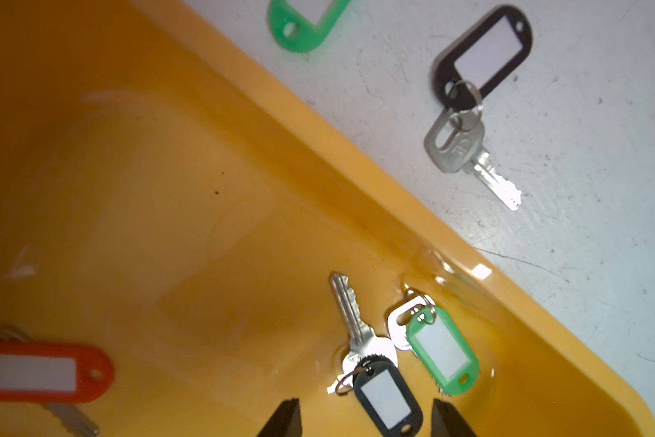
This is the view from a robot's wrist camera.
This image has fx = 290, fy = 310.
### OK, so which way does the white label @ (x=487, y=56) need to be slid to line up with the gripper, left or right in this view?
left

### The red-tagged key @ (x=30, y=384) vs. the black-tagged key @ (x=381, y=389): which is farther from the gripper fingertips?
red-tagged key

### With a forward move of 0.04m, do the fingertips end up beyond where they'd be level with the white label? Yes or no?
no

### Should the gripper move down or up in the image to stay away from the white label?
down

